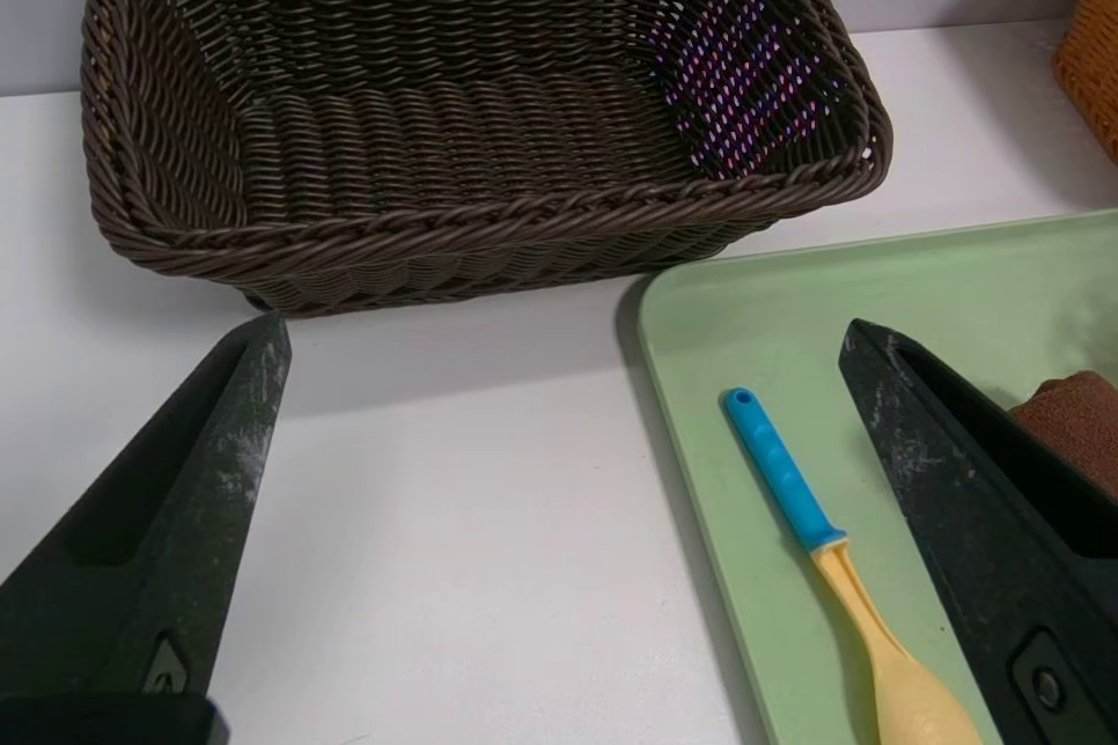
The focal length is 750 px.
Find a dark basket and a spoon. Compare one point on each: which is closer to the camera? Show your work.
Dark basket: at (460, 137), depth ≈ 39.5 cm
Spoon: at (813, 518), depth ≈ 30.5 cm
Depths: 30.5 < 39.5
Answer: spoon
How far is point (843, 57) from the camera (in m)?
0.310
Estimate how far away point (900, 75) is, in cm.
46.4
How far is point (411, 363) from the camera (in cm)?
34.2
